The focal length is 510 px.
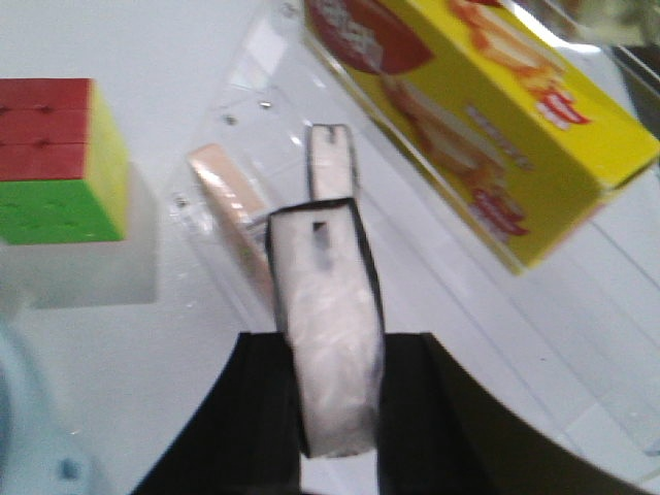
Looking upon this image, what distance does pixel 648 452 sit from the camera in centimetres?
37.9

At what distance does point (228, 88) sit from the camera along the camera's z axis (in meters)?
0.49

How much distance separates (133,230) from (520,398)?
328 mm

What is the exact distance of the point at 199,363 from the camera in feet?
1.21

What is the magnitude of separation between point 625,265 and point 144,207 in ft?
1.37

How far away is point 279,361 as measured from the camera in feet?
0.32

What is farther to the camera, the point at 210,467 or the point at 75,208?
the point at 75,208

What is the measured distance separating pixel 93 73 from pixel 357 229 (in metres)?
0.46

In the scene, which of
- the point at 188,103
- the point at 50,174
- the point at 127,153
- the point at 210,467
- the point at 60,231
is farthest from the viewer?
the point at 188,103

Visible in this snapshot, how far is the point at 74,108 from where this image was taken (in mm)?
345

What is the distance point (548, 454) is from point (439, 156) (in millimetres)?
196

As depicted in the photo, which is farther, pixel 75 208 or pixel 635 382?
pixel 635 382

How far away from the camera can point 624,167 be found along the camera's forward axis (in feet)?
0.62

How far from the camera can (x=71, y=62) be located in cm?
48.0

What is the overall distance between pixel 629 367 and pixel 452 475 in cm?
40.9

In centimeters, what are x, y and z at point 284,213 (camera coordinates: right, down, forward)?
(-0.9, -0.5, 11.2)

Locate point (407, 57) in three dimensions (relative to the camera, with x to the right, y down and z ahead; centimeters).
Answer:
(3.7, -8.2, 23.5)

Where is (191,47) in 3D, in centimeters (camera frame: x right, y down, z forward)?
(-13.4, -18.6, 50.6)

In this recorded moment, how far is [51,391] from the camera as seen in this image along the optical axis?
0.35 metres

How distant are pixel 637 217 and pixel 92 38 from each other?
0.55 meters

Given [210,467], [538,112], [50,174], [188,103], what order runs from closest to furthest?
[210,467] → [538,112] → [50,174] → [188,103]

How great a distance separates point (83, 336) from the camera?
369mm
